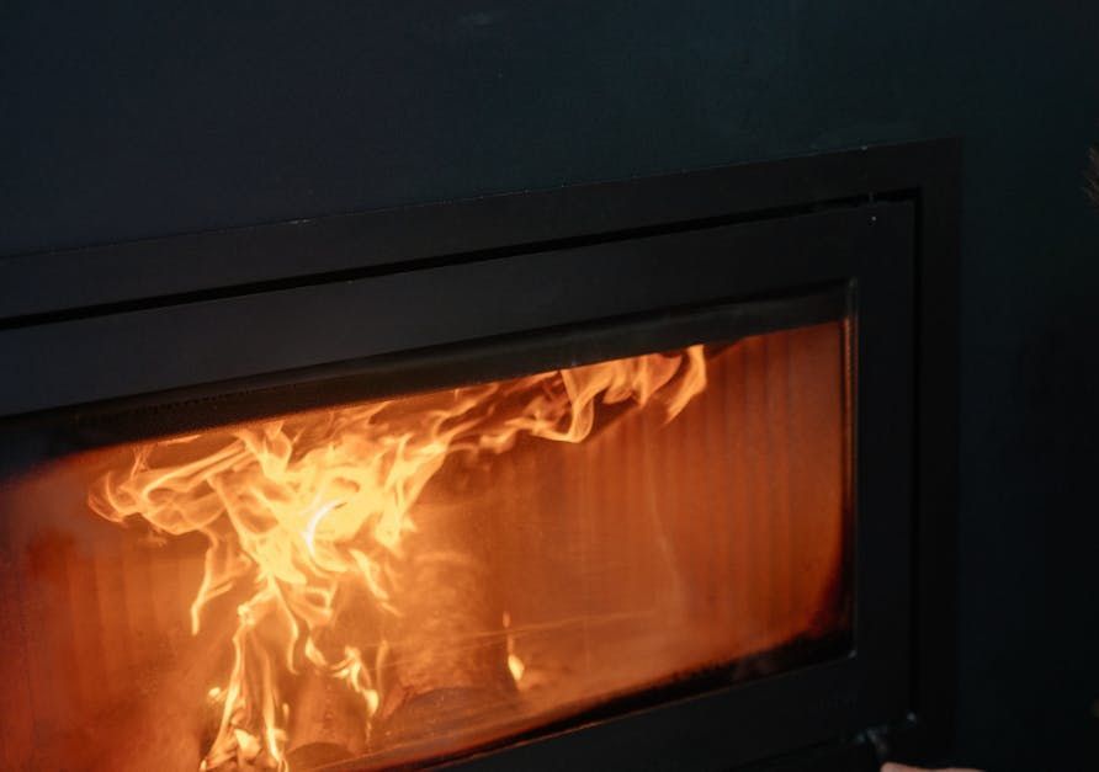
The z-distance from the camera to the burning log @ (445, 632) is 180 cm.
